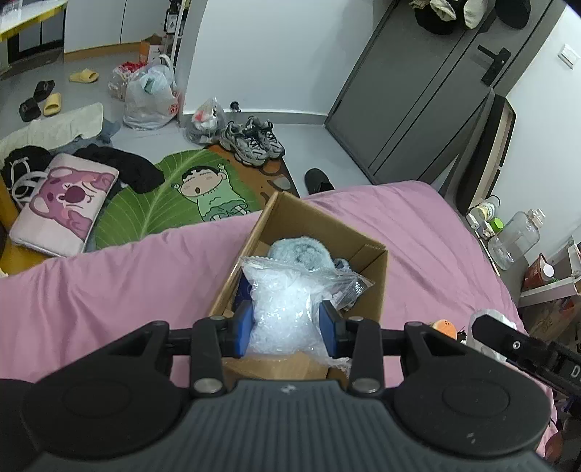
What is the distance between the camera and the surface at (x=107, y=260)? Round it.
Approximately 27 centimeters.
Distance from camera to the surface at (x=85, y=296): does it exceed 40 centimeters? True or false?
False.
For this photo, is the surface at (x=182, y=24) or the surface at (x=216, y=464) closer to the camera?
The surface at (x=216, y=464), I think.
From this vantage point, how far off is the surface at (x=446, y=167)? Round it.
That's 103 centimeters.
